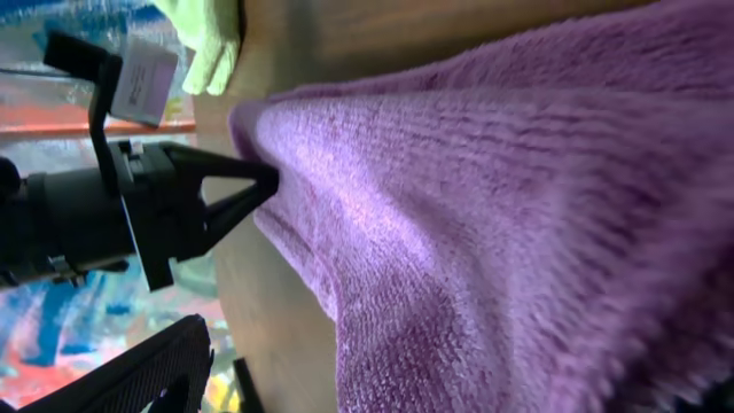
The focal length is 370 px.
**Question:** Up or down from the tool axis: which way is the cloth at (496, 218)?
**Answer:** up

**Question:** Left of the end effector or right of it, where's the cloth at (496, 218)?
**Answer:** right

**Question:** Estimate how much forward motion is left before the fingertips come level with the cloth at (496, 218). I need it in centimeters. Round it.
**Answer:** about 1 cm

